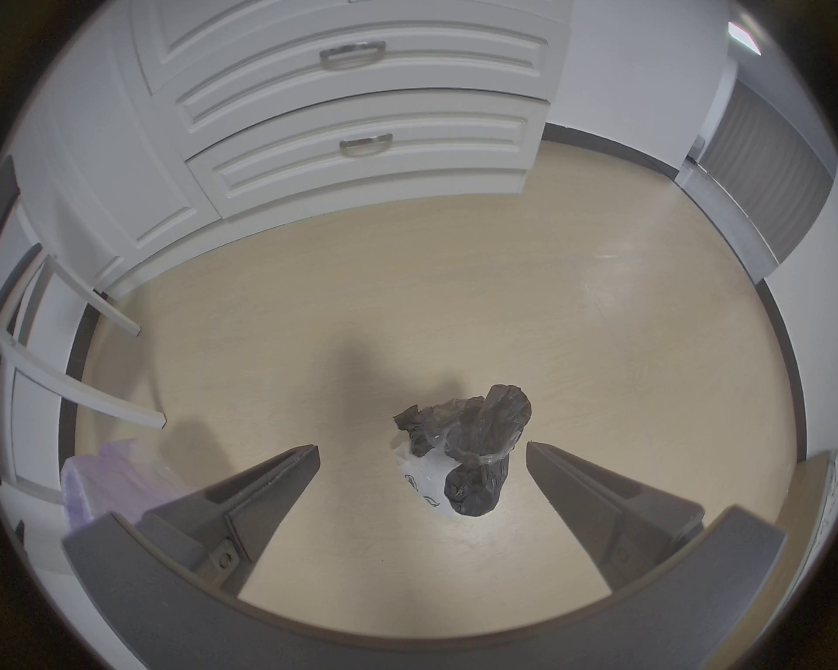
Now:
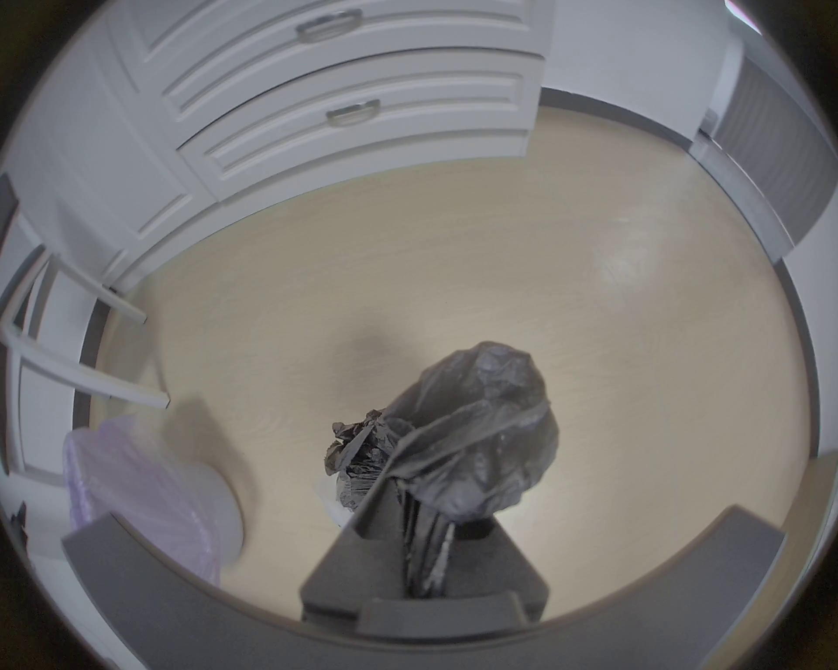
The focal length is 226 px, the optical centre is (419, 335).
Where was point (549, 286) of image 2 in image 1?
[543, 322]
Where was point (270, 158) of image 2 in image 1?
[278, 181]
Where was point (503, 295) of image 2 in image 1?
[502, 331]
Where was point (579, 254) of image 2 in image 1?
[570, 291]
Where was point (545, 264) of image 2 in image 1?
[539, 302]
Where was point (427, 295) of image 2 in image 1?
[432, 330]
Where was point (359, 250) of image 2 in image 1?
[366, 282]
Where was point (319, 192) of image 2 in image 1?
[324, 218]
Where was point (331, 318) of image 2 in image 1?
[340, 349]
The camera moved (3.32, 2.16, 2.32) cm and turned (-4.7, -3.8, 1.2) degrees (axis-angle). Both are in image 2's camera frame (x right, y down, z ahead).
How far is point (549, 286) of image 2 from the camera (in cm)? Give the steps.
Same point in image 1: (543, 322)
Lens distortion: too large to triangulate
Depth ≈ 32.5 cm
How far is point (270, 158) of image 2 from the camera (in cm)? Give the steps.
Same point in image 1: (278, 181)
Lens distortion: too large to triangulate
Depth ≈ 36.5 cm
